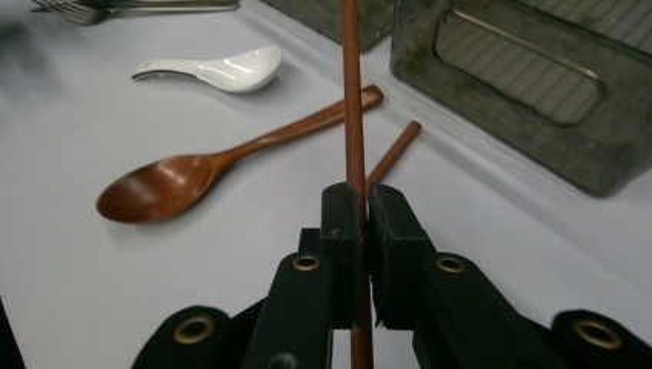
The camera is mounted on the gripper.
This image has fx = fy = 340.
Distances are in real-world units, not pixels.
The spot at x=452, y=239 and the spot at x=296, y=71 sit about 162 millimetres from each other.
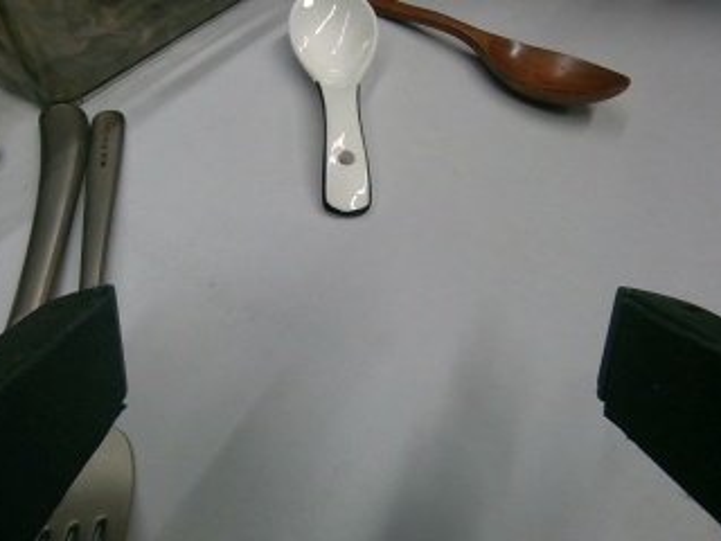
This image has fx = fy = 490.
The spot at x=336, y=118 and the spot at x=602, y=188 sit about 110 millimetres from each other.
